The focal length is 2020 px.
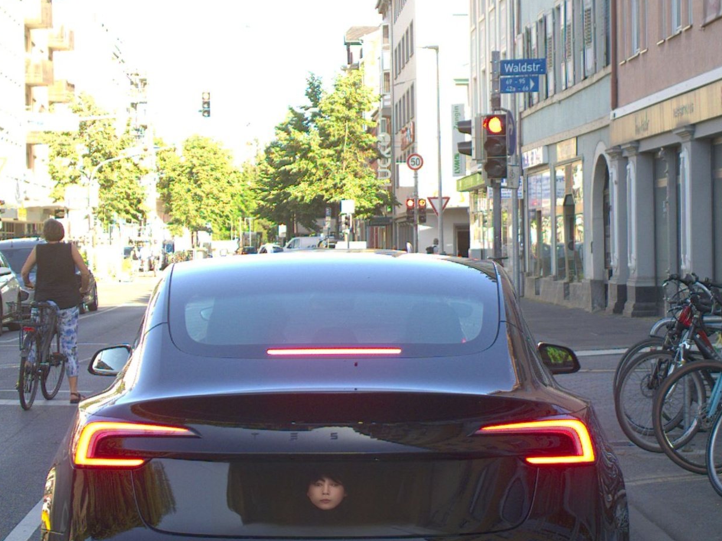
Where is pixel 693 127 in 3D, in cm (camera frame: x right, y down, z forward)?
(549, -236, 3353)

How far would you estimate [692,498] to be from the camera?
38.0 ft

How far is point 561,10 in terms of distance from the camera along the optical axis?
50.3 metres

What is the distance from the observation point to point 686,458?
12395mm

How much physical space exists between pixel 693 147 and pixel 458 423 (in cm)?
2984

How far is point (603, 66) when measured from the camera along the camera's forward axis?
43287mm

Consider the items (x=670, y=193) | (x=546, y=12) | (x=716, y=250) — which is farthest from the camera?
(x=546, y=12)

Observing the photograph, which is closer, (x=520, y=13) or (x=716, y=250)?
(x=716, y=250)

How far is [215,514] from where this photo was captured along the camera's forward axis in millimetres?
5790

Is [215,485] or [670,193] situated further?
[670,193]

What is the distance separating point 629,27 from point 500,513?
116 feet

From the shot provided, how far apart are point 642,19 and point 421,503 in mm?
34071

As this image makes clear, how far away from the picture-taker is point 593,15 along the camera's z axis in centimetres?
4512

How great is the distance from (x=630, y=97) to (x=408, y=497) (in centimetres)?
3464

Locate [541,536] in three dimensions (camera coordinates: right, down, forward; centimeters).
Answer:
(51, 75, 572)

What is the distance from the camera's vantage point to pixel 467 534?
575cm

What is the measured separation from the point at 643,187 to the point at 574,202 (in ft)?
31.8

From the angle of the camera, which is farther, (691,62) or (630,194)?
(630,194)

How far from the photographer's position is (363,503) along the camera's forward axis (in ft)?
18.9

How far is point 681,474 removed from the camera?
12589 millimetres

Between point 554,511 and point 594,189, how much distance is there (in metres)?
40.5

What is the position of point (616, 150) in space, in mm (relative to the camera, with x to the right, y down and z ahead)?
(5305, -2485, 42092)

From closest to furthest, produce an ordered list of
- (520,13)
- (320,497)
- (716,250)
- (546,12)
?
(320,497) → (716,250) → (546,12) → (520,13)
